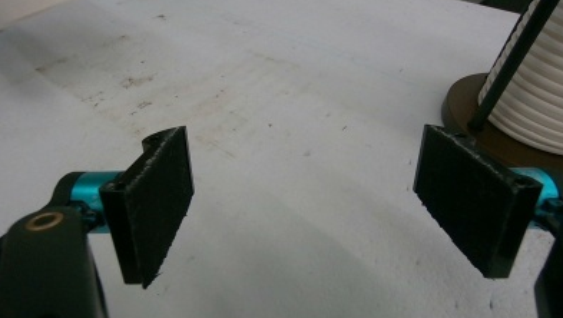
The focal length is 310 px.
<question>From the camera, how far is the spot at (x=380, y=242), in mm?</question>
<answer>about 135 mm</answer>
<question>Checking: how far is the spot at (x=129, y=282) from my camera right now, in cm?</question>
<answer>about 7.3 cm</answer>
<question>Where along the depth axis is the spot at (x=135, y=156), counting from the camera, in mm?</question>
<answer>about 167 mm</answer>
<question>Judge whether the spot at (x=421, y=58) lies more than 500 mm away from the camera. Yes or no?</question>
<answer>no</answer>
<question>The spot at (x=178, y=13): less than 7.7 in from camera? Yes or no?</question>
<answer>no</answer>
